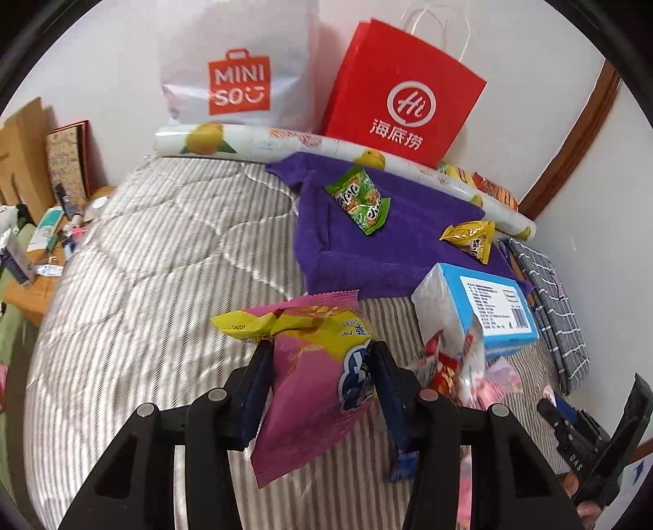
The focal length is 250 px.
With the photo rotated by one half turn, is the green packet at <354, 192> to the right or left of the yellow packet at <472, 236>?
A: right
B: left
A
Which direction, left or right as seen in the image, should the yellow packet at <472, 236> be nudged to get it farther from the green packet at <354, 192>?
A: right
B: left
A
